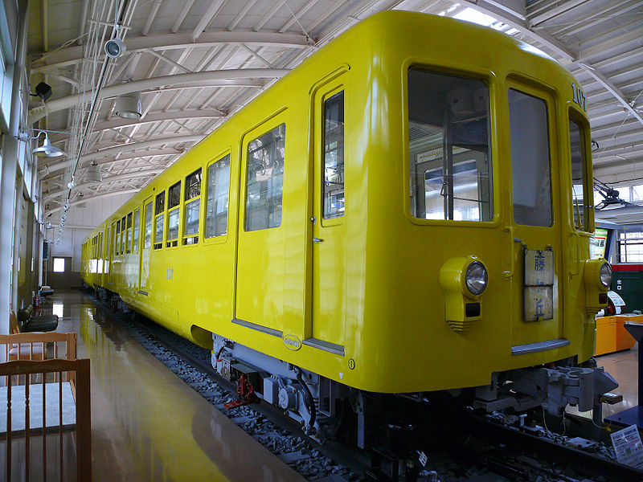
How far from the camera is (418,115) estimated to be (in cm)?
294

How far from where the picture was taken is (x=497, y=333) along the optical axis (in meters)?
2.90

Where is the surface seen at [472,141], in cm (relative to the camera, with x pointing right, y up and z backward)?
(99, 65, -313)

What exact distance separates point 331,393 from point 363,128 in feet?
5.79

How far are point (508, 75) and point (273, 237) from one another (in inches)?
79.2

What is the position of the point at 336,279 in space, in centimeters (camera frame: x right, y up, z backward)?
(9, -24, -297)

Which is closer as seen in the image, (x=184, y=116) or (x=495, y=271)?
(x=495, y=271)

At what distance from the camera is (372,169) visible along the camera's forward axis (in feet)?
8.98

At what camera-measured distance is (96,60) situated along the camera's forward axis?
8.14 meters

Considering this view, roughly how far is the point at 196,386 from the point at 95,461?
2.35 m

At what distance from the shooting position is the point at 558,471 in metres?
3.42

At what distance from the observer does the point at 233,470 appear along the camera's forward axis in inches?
135

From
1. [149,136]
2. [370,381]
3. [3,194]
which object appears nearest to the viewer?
[370,381]

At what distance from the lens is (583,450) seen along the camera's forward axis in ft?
12.2

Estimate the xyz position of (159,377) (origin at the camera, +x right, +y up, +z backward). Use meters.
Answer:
(-2.12, -1.79, -6.26)

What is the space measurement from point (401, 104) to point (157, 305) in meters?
5.72

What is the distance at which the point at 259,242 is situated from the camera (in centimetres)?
395

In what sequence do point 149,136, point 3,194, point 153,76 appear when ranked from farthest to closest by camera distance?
point 149,136 > point 153,76 > point 3,194

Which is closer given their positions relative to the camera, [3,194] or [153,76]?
[3,194]

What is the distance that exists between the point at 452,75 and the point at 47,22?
341 inches

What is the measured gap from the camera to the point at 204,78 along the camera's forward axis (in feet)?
37.3

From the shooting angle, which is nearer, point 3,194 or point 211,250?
point 211,250

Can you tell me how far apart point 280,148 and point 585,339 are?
2725 millimetres
